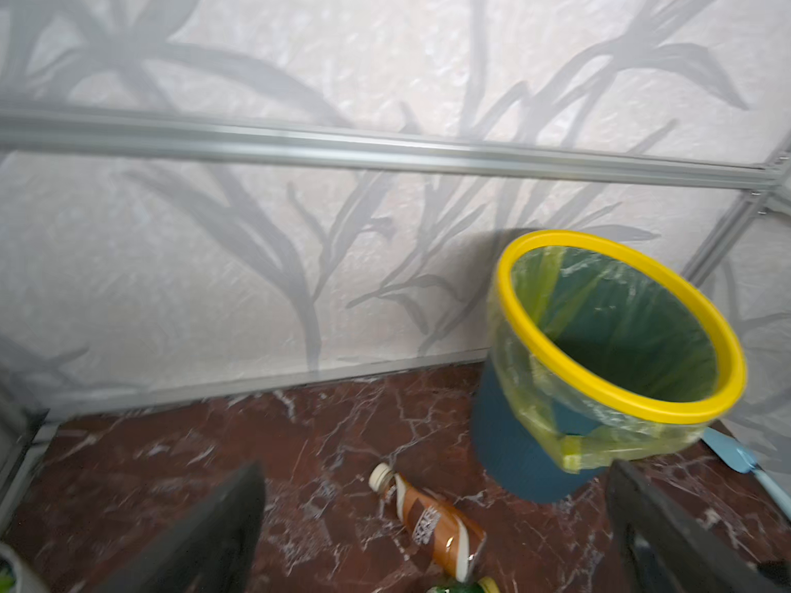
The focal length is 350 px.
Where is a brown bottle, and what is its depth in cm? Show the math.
Pixel: (445, 532)
Opposite edges: (370, 477), (476, 560)
Span in the image = sqrt((476 - 370)^2 + (560 - 477)^2) = 135 px
Physical span: about 16.7 cm
Depth = focal length * physical span / span in the image = 350 * 16.7 / 135 = 43.3 cm
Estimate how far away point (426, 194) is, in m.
0.484
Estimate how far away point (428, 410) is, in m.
0.596
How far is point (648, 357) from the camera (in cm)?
48.5
